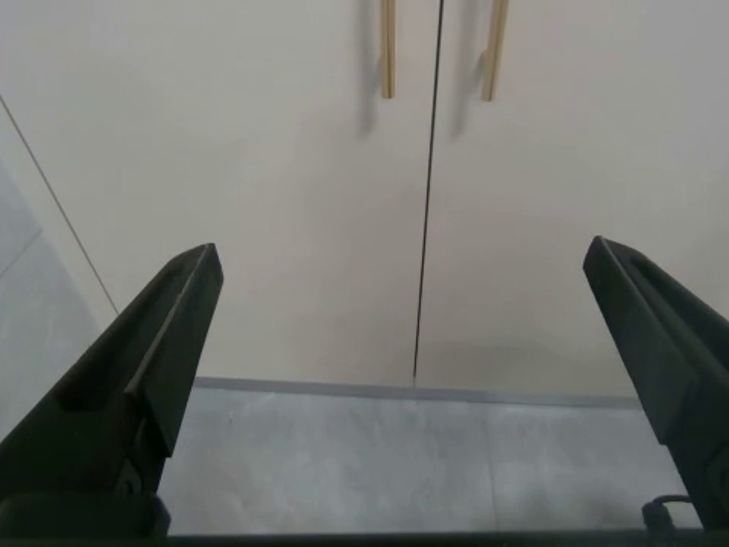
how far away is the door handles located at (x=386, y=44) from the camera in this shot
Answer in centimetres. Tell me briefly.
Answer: Roughly 37.0 cm from the viewpoint.
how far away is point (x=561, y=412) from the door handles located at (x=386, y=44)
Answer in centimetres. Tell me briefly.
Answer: ~63.7 cm
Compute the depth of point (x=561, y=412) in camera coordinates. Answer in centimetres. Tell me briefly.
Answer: It's 77.3 cm away.
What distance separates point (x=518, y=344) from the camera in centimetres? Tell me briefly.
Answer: The camera is 62.9 cm from point (x=518, y=344).
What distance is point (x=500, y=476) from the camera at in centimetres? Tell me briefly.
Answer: Depth: 71.2 cm.
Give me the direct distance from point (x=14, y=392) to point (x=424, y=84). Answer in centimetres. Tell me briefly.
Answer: 52.5 cm
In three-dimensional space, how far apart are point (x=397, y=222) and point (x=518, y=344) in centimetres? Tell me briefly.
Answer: approx 24.9 cm
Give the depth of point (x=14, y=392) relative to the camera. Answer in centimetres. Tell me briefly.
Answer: Estimated at 52.2 cm.
